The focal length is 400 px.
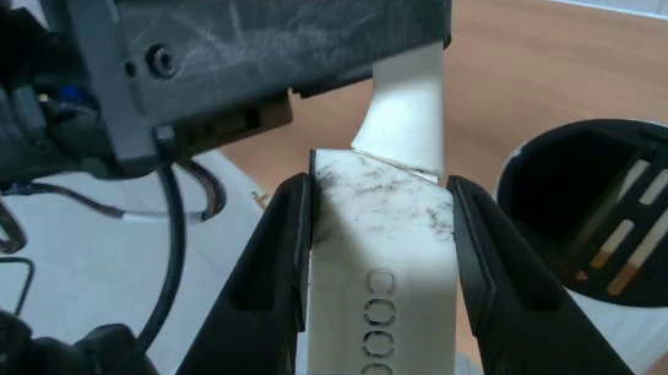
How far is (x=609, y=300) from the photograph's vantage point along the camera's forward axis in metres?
0.221

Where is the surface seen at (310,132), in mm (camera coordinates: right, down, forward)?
(-42, -98, 725)

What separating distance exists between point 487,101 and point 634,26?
279 mm

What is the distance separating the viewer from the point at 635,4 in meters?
0.616

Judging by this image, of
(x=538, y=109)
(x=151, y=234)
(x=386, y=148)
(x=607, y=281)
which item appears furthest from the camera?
(x=151, y=234)

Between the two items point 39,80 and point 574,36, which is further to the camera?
point 574,36

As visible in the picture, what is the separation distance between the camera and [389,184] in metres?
0.133

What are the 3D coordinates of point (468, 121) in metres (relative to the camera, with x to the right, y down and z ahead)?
(0.211, -0.102, 0.619)

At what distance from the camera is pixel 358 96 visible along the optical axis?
750 mm

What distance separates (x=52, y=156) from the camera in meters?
0.193

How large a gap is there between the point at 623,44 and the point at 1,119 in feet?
2.586

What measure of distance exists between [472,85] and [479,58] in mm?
80

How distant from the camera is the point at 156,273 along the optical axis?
3.868ft

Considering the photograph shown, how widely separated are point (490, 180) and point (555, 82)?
0.227m

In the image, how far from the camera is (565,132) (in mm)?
274

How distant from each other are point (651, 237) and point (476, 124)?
0.399m

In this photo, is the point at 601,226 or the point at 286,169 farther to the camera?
the point at 286,169

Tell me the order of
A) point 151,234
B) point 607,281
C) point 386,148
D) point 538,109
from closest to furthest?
point 386,148 < point 607,281 < point 538,109 < point 151,234

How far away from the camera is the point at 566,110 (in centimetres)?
57.5

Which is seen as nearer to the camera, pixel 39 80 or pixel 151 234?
pixel 39 80

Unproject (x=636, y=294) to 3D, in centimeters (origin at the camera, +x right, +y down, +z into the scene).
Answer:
(17.2, 6.1, 21.6)

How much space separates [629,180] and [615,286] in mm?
81

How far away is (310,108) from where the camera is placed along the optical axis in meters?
0.765
